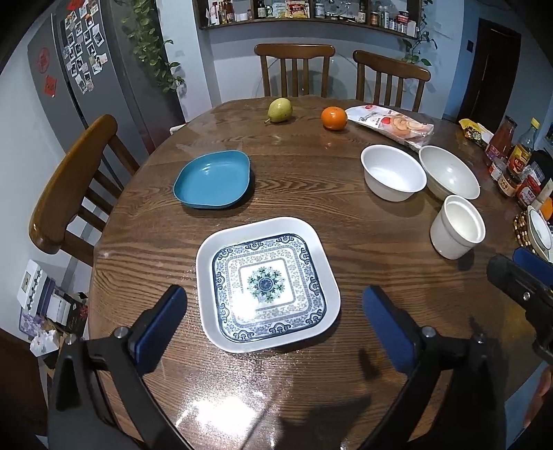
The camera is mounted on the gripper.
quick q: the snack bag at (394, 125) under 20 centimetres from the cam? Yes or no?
no

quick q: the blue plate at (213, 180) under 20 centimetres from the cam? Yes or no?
no

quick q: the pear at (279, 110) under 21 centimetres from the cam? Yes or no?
no

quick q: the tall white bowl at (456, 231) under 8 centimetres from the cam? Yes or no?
no

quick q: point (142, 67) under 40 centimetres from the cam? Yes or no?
no

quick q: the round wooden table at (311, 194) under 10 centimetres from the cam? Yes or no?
no

